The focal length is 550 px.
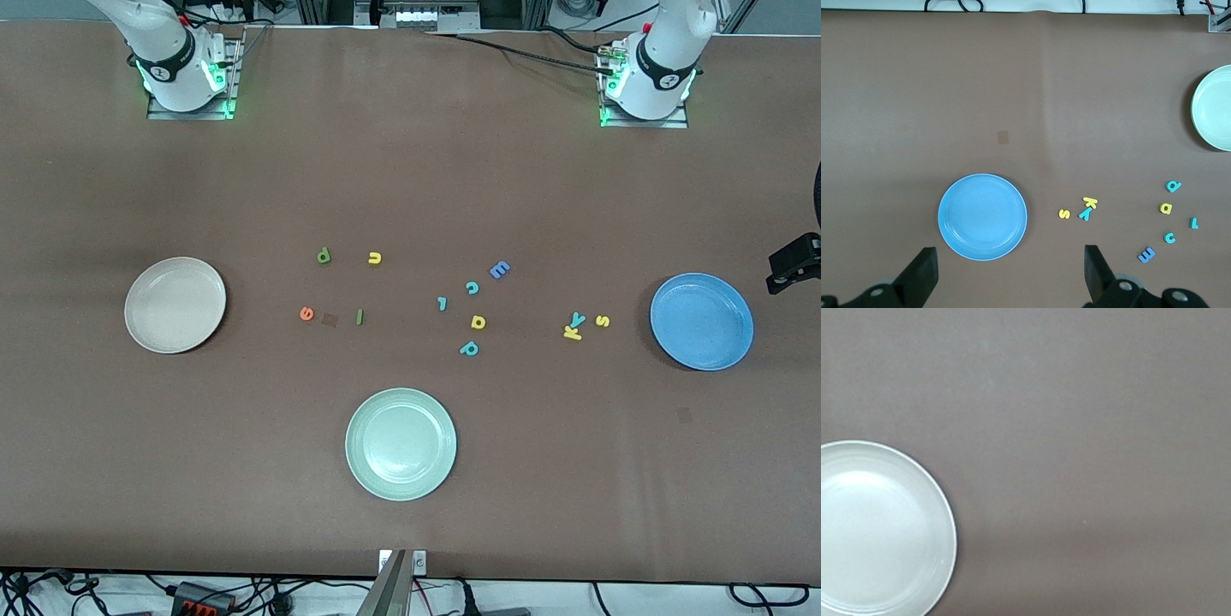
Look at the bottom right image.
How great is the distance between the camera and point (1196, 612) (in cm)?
56.8

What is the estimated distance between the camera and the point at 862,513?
53.6cm

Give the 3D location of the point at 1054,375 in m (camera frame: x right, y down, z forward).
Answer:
(0.027, -0.083, 0.550)

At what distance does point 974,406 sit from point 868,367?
0.364 ft

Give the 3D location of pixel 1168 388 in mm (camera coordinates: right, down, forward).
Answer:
(138, -70, 558)

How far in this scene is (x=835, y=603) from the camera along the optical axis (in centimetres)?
53.3

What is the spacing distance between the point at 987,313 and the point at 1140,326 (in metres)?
0.148

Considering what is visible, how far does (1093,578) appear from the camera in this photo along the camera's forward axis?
560 millimetres

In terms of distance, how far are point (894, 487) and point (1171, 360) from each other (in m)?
0.298

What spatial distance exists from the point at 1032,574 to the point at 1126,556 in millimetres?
98

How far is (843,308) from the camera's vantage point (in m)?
0.533

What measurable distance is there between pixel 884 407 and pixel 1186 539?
0.333 meters

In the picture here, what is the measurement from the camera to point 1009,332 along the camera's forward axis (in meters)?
0.545

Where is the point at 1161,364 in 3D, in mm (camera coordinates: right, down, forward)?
(130, -92, 557)

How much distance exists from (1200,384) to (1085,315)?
0.431ft

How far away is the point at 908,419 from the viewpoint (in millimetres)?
541

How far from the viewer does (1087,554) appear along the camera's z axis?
558 mm

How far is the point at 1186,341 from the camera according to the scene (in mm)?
557
